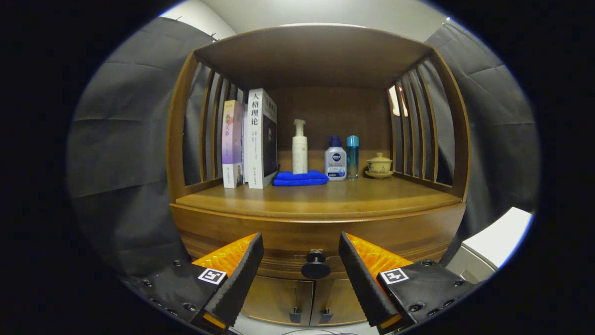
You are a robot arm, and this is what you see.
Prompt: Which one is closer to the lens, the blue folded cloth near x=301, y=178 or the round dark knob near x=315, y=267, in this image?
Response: The round dark knob

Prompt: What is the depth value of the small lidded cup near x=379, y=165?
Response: 428 millimetres

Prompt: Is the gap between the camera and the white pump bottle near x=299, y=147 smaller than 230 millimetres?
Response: No

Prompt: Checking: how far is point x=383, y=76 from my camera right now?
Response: 385 millimetres

